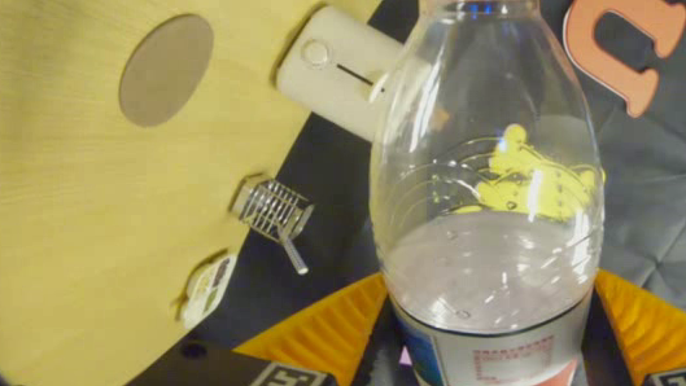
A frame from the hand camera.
The round brown coaster seen at (165, 69) sits 31.2 cm from the camera.
Pixel (287, 156) sits 85.2 cm from the camera.
Pixel (400, 311) sits 12.2 cm from the camera.
Pixel (387, 162) sits 10.6 cm from the camera.
Pixel (656, 213) sits 87.6 cm from the camera.
Pixel (638, 163) sits 83.7 cm from the camera.
Pixel (300, 380) has a depth from the camera of 8.9 cm.
